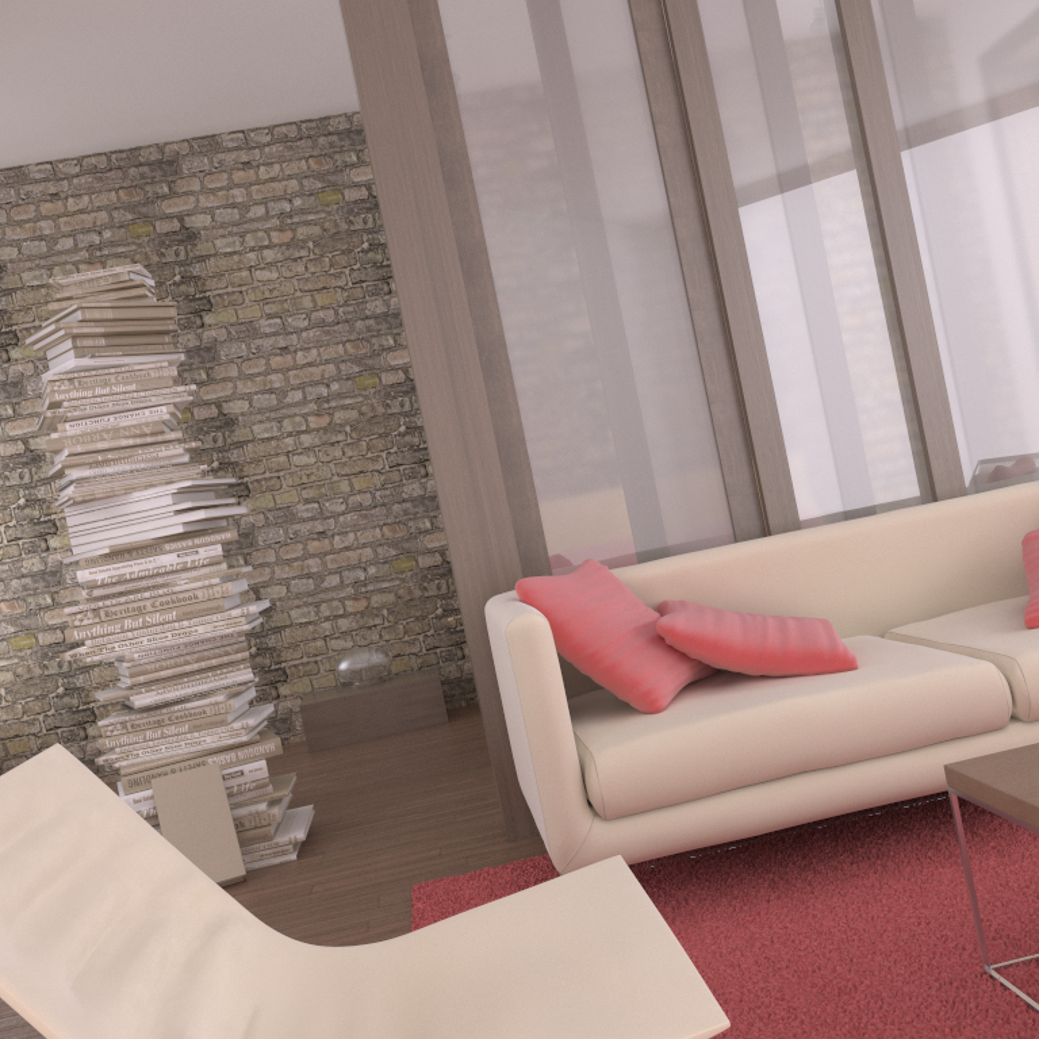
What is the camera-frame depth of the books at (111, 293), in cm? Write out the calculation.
Edge pixels: (72, 294), (153, 292)
Actual size parallel to the image plane ≈ 28.5 cm
Apparent size = √((153 − 72)² + (294 − 292)²) = 81 px
Focal length ≈ 1200 px
Distance from the camera = focal length × actual size / apparent size = 1200 × 28.5 / 81 = 422.2 cm
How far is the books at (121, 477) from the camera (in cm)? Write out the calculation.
Edge pixels: (57, 489), (200, 470)
Actual size parallel to the image plane ≈ 50.3 cm
Apparent size = √((200 − 57)² + (489 − 470)²) = 144 px
Distance from the camera = focal length × actual size / apparent size = 1200 × 50.3 / 144 = 419.2 cm
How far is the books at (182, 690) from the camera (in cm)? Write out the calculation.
Edge pixels: (126, 704), (253, 673)
Actual size parallel to the image plane ≈ 45.2 cm
Apparent size = √((253 − 126)² + (704 − 673)²) = 131 px
Distance from the camera = focal length × actual size / apparent size = 1200 × 45.2 / 131 = 414.0 cm
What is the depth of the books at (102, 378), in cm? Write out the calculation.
Edge pixels: (45, 385), (177, 370)
Actual size parallel to the image plane ≈ 46.1 cm
Apparent size = √((177 − 45)² + (385 − 370)²) = 133 px
Distance from the camera = focal length × actual size / apparent size = 1200 × 46.1 / 133 = 415.9 cm
